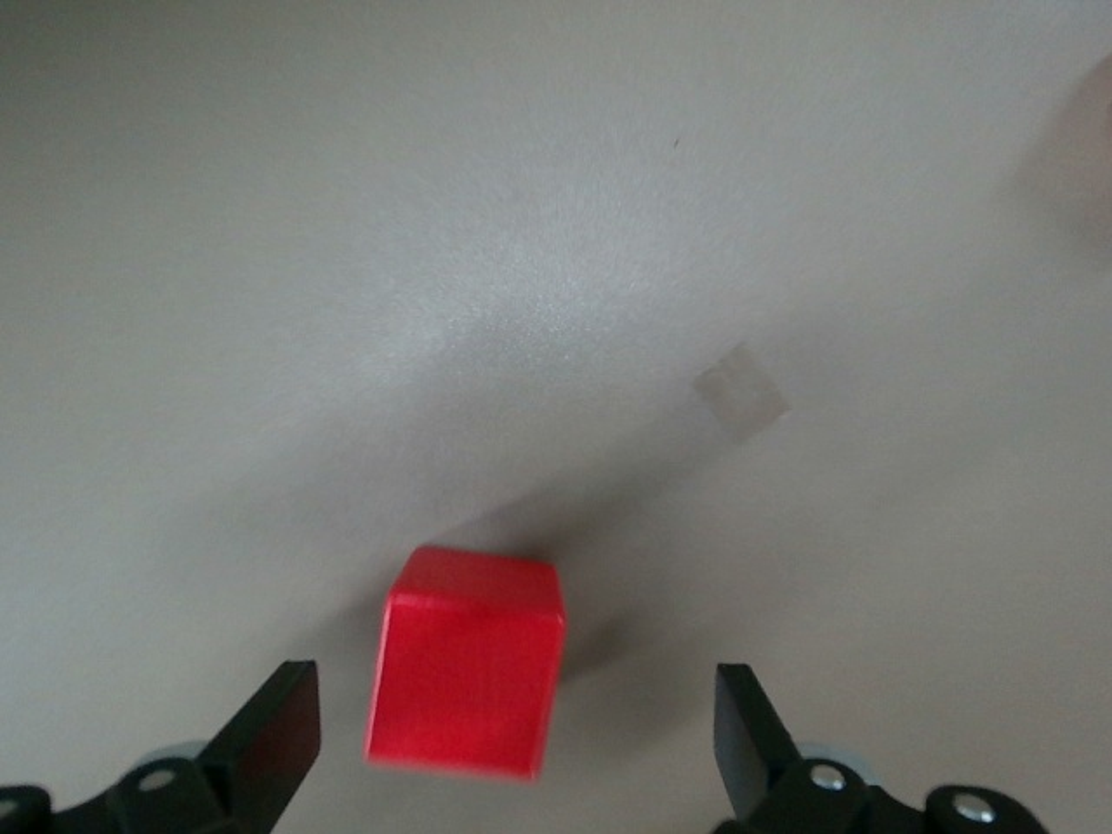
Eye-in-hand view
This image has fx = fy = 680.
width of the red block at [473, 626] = 4.9 cm
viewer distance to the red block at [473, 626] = 18.4 cm
